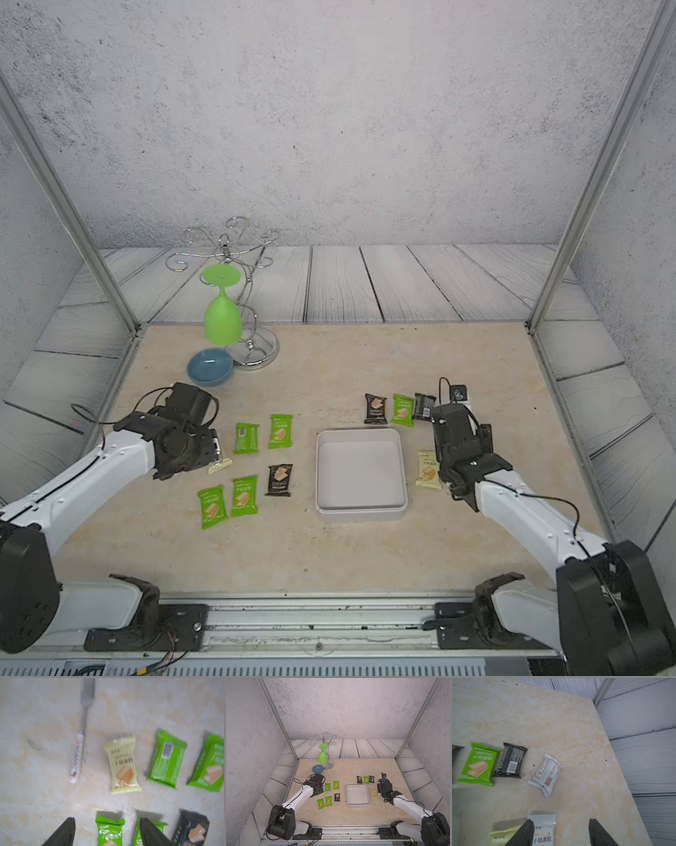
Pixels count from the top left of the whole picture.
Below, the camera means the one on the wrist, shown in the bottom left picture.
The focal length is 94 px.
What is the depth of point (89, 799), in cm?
17.3
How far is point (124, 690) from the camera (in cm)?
16.1
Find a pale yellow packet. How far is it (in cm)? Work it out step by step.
Position in the image: (123, 765)
Endpoints: (119, 738), (125, 792)
Size in the image = sqrt((125 - 119)^2 + (792 - 738)^2) = 54 px
Actual size ≈ 8.9 cm
Depth = focal length * actual size / size in the image = 94 * 8.9 / 54 = 15.5 cm
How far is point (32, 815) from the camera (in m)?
0.18
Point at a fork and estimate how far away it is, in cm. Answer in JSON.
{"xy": [82, 728], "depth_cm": 16.5}
